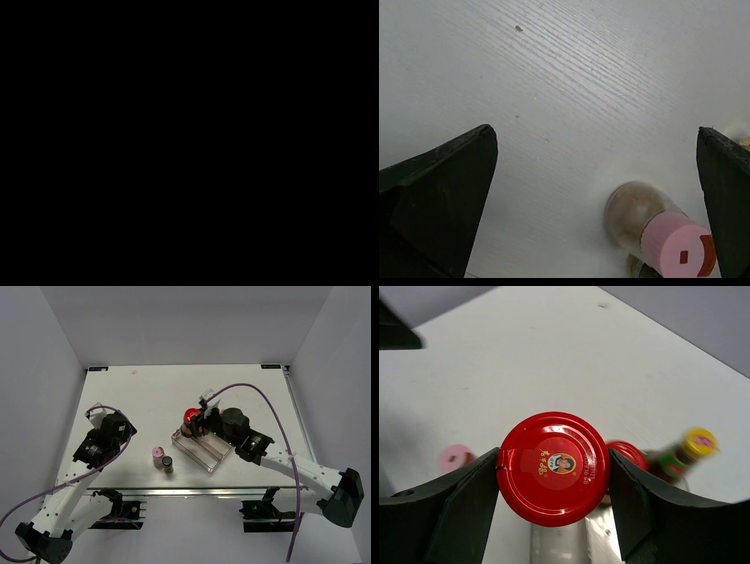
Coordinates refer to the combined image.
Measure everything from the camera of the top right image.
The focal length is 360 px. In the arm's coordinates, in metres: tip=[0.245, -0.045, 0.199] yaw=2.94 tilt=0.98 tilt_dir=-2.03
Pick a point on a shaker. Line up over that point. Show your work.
Shaker: pixel (675, 241)
Spot straight below the gripper: (531, 120)
Error right in the picture ≈ 0.086 m
Error up in the picture ≈ -0.083 m
Picture right, in the arm's axes = (cos(yaw), sin(yaw)) = (cos(2.94), sin(2.94)) = (-0.980, 0.200)
Picture up, in the arm's axes = (-sin(yaw), cos(yaw)) = (-0.200, -0.980)
Move = error right × picture right + error up × picture up = 0.086 × (-0.980, 0.200) + (-0.083) × (-0.200, -0.980) = (-0.068, 0.099) m
Goal = tip + move = (0.245, -0.045) + (-0.068, 0.099) = (0.177, 0.054) m
Length of the move = √((-0.068)² + 0.099²) = 0.120 m
Lined up to begin with (within 0.02 m)? 0.120 ≥ 0.02, so no
